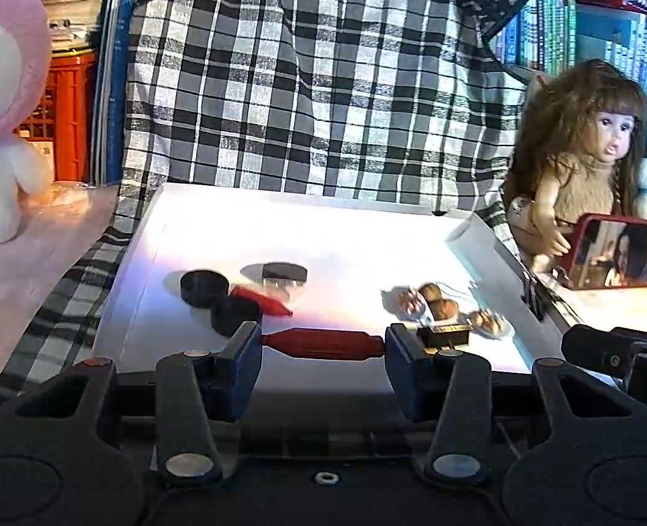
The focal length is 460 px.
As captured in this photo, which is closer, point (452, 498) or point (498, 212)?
point (452, 498)

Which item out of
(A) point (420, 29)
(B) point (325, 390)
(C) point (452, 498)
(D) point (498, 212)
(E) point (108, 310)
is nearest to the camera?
(C) point (452, 498)

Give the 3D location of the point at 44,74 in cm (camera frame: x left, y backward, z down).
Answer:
(22.9, -29.8, -14.8)

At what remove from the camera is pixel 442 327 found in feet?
0.987

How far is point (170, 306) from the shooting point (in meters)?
0.290

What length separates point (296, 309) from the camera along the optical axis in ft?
1.028

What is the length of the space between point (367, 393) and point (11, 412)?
0.700 ft

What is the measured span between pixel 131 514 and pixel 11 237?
0.365m

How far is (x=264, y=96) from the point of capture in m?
0.380

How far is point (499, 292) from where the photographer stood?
1.186 ft

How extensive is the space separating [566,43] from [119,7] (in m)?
0.558

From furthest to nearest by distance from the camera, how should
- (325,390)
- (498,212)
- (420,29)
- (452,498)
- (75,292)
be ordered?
(498,212) → (420,29) → (75,292) → (325,390) → (452,498)

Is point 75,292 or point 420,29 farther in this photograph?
point 420,29

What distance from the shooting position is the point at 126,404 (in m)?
0.086

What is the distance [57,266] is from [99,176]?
0.161 metres

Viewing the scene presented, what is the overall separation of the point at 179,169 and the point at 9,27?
7.72 inches

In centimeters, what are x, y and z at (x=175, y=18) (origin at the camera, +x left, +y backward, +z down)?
(13.2, -34.6, -21.3)

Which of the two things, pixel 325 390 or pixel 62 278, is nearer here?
pixel 325 390

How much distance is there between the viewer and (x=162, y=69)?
0.354 metres

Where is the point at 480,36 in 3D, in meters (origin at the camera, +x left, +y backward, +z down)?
(-0.156, -0.391, -0.220)

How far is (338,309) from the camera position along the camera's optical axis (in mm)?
322

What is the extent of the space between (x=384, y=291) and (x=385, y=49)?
0.232 metres

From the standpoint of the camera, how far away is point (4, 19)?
0.235 meters
